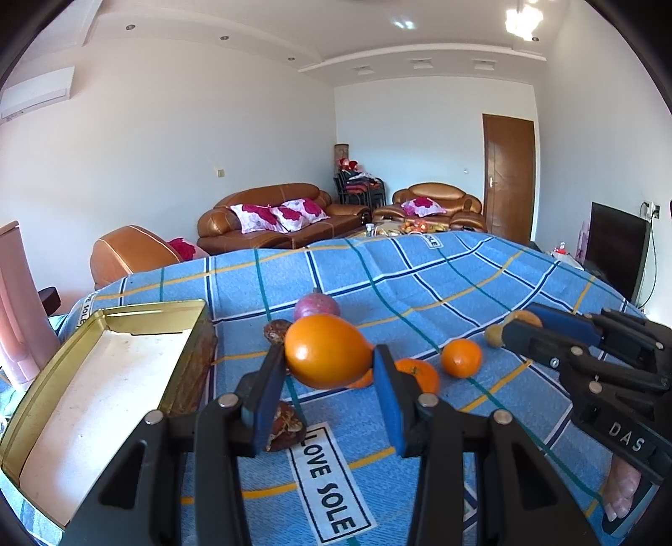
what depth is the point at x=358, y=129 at 387.9 centimetres
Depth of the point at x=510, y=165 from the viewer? 292.2 centimetres
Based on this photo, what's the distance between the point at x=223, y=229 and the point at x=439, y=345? 241.0 centimetres
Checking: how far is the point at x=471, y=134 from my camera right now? 301.5 centimetres
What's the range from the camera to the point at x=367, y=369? 11.0 centimetres
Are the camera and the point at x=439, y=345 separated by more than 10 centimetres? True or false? True
